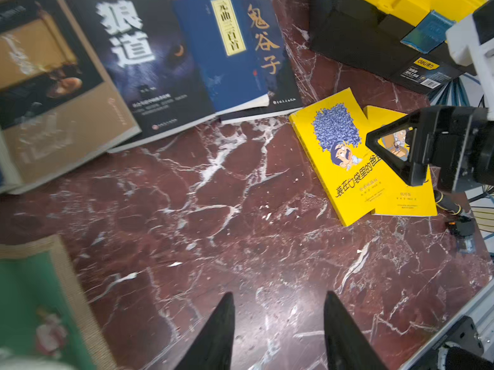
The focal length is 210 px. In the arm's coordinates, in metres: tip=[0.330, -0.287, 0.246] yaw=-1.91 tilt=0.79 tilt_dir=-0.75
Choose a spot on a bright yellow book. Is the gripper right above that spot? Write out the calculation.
Bright yellow book: pixel (330, 125)
Where the gripper would land: (217, 256)
Offset right in the picture ≈ 0.187 m
Offset up in the picture ≈ 0.212 m
Picture right, in the arm's axes = (cos(yaw), sin(yaw)) = (cos(-1.91), sin(-1.91)) = (-0.333, -0.943)
Picture up, in the arm's axes = (-sin(yaw), cos(yaw)) = (0.943, -0.333)
Move = offset right · picture right + offset up · picture up = 0.187 · (-0.333, -0.943) + 0.212 · (0.943, -0.333) = (0.138, -0.247) m
Target = tip + move = (0.330, -0.287) + (0.138, -0.247) = (0.468, -0.534) m
Length of the move = √(0.138² + (-0.247)²) = 0.283 m
Lined up (within 0.02 m)? 0.283 ≥ 0.02, so no
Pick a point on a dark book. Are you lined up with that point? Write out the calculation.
Dark book: pixel (128, 21)
Where the gripper would land: (217, 256)
Offset right in the picture ≈ -0.146 m
Offset up in the picture ≈ 0.302 m
Picture right, in the arm's axes = (cos(yaw), sin(yaw)) = (cos(-1.91), sin(-1.91)) = (-0.333, -0.943)
Picture up, in the arm's axes = (-sin(yaw), cos(yaw)) = (0.943, -0.333)
Move = offset right · picture right + offset up · picture up = -0.146 · (-0.333, -0.943) + 0.302 · (0.943, -0.333) = (0.333, 0.037) m
Target = tip + move = (0.330, -0.287) + (0.333, 0.037) = (0.663, -0.250) m
Length of the move = √(0.333² + 0.037²) = 0.335 m
Lined up (within 0.02 m)? 0.335 ≥ 0.02, so no
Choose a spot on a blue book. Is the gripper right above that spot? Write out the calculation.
Blue book: pixel (210, 13)
Where the gripper would land: (217, 256)
Offset right in the picture ≈ -0.039 m
Offset up in the picture ≈ 0.345 m
Picture right, in the arm's axes = (cos(yaw), sin(yaw)) = (cos(-1.91), sin(-1.91)) = (-0.333, -0.943)
Picture up, in the arm's axes = (-sin(yaw), cos(yaw)) = (0.943, -0.333)
Move = offset right · picture right + offset up · picture up = -0.039 · (-0.333, -0.943) + 0.345 · (0.943, -0.333) = (0.338, -0.078) m
Target = tip + move = (0.330, -0.287) + (0.338, -0.078) = (0.668, -0.365) m
Length of the move = √(0.338² + (-0.078)²) = 0.347 m
Lined up (within 0.02 m)? 0.347 ≥ 0.02, so no
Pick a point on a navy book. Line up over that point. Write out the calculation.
Navy book: pixel (275, 67)
Where the gripper would land: (217, 256)
Offset right in the picture ≈ 0.077 m
Offset up in the picture ≈ 0.298 m
Picture right, in the arm's axes = (cos(yaw), sin(yaw)) = (cos(-1.91), sin(-1.91)) = (-0.333, -0.943)
Picture up, in the arm's axes = (-sin(yaw), cos(yaw)) = (0.943, -0.333)
Move = offset right · picture right + offset up · picture up = 0.077 · (-0.333, -0.943) + 0.298 · (0.943, -0.333) = (0.255, -0.172) m
Target = tip + move = (0.330, -0.287) + (0.255, -0.172) = (0.585, -0.459) m
Length of the move = √(0.255² + (-0.172)²) = 0.308 m
Lined up already (within 0.02 m)? 0.308 ≥ 0.02, so no
